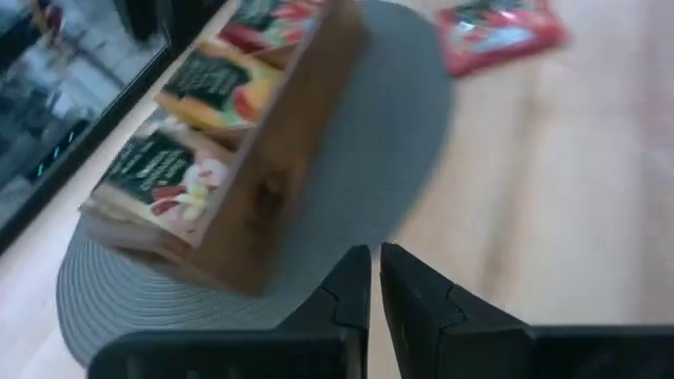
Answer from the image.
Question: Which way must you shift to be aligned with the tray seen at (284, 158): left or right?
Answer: left

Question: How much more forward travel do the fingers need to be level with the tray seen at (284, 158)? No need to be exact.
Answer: 11 cm

